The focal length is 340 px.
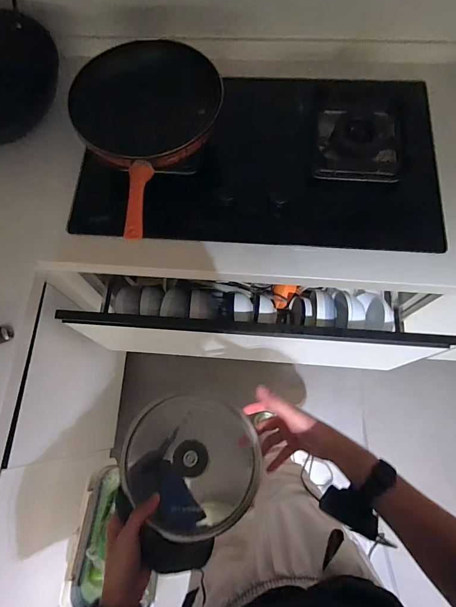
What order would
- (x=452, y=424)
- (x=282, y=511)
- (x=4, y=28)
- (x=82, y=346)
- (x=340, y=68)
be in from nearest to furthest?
(x=282, y=511), (x=4, y=28), (x=340, y=68), (x=82, y=346), (x=452, y=424)

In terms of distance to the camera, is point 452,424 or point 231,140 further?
point 452,424

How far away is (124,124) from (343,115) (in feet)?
1.567

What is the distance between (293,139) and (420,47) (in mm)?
502

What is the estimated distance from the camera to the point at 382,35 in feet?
3.080

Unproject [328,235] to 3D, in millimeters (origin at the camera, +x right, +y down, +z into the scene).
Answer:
(234, -158, 825)

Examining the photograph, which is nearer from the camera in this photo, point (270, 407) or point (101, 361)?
point (270, 407)

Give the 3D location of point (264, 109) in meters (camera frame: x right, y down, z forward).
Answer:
(0.074, -0.394, 0.727)

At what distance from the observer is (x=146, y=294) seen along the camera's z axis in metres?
0.898

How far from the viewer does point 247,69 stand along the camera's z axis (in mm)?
993

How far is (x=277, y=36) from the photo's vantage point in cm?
96.1

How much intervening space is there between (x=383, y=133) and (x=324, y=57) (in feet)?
1.188

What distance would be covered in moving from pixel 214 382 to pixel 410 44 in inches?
47.62

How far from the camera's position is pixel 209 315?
88.0 cm

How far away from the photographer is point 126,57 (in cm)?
73.1

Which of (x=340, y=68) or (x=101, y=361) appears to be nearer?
(x=340, y=68)

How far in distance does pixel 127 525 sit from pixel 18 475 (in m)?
0.521

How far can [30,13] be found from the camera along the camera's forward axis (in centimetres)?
82.9

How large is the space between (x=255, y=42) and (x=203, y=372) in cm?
108.6

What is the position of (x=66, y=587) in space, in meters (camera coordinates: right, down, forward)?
(-0.386, 0.679, 0.777)

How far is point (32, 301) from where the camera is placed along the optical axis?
2.291 feet

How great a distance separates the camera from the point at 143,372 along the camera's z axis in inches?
54.34

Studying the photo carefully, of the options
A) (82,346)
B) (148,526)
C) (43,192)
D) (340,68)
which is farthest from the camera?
(82,346)
